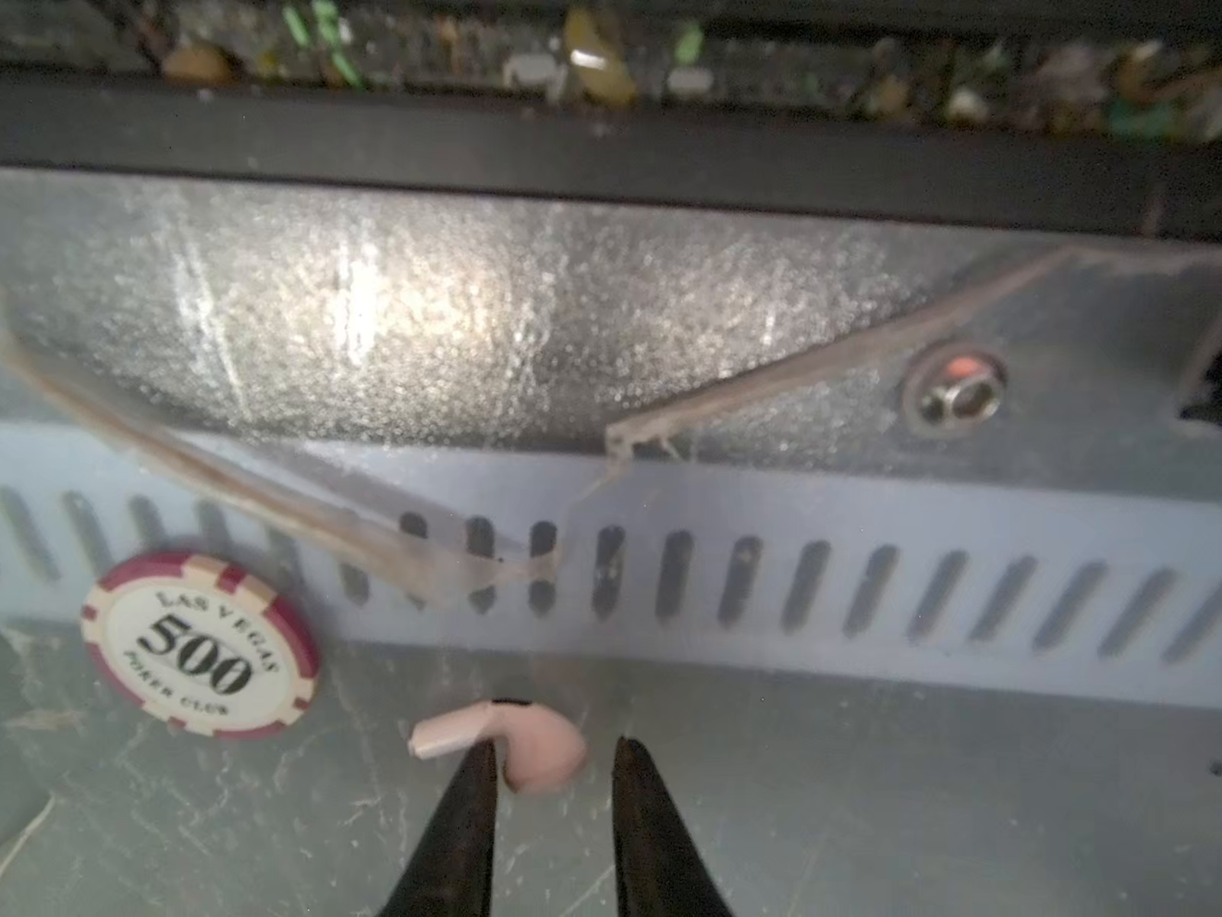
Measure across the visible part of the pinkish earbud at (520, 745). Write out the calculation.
Real size ≈ 3.1 cm
Opposite edges: (436, 716), (580, 766)
Apparent size = √((580 − 436)² + (766 − 716)²) = 152 px
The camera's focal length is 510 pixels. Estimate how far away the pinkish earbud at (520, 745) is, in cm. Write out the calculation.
Depth = focal length × real size / apparent size = 510 × 3.1 / 152 = 10.4 cm
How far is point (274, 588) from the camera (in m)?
0.089
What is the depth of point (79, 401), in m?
0.076
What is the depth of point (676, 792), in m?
0.109
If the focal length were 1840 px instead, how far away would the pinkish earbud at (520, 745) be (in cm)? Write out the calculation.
Depth = focal length × real size / apparent size = 1840 × 3.1 / 152 = 37.5 cm
